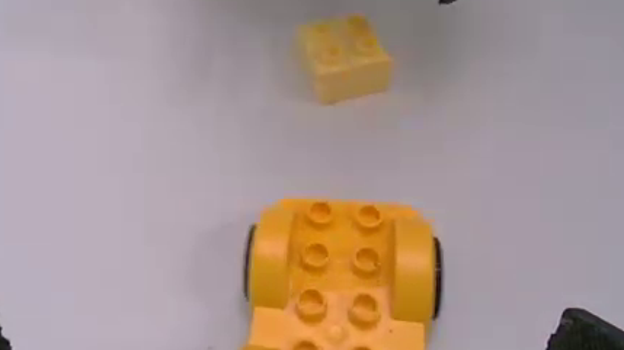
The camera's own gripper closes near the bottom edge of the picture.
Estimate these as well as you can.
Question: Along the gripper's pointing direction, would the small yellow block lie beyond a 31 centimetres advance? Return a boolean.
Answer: false

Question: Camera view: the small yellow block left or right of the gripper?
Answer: right

